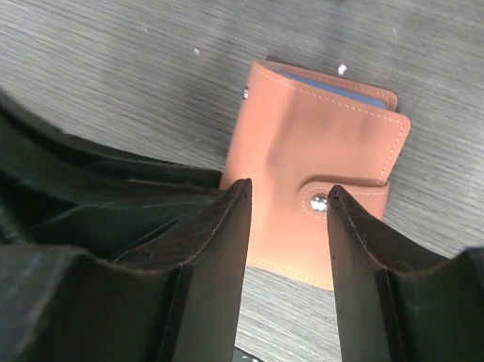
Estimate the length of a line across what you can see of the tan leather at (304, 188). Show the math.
True size ~ 10.9 cm
Endpoints: (281, 274), (336, 77)
Apparent size = sqrt((336 - 281)**2 + (274 - 77)**2) = 205 px
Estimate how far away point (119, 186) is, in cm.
13.4
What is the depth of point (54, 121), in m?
0.238
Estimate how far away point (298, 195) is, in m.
0.179
